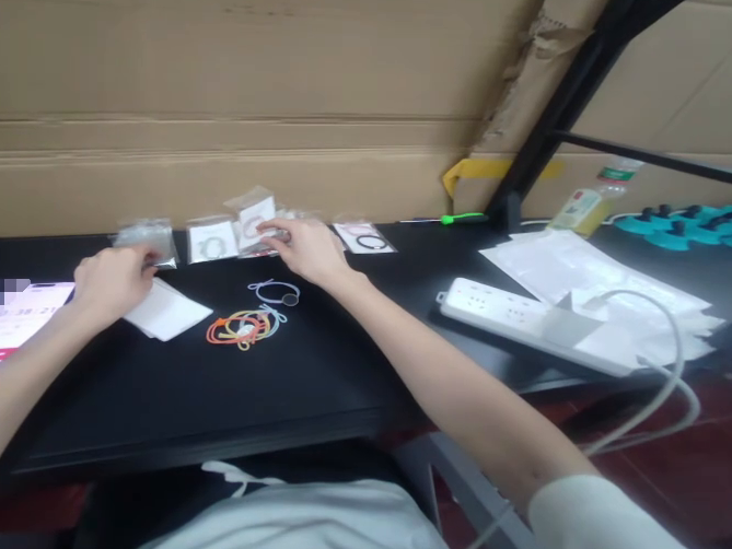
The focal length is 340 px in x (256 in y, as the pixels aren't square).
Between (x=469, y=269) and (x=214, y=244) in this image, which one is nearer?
(x=214, y=244)

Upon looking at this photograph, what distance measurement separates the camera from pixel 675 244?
2.543 feet

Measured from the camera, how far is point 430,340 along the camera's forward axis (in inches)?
13.52

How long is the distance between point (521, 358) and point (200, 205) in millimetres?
488

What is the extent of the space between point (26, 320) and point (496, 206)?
75.3cm

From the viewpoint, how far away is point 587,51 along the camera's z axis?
0.479m

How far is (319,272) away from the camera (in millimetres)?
383

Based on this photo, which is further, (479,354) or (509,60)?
(509,60)

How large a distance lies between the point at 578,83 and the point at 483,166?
0.184 metres

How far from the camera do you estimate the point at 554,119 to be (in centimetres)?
56.9

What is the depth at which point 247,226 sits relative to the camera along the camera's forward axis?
18.76 inches

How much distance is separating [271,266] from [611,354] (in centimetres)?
42.9

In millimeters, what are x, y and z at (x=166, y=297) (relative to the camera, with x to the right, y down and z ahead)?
(-240, 41, 378)

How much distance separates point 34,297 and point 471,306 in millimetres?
519

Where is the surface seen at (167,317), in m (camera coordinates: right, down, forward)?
(-0.220, 0.066, 0.352)

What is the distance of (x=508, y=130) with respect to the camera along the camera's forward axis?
1.786ft

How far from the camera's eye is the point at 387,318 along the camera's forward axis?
0.358m

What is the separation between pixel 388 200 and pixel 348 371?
0.388 m

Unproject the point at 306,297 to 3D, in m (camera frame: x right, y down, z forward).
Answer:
(-0.076, 0.038, 0.429)

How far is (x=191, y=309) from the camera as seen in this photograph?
14.66 inches
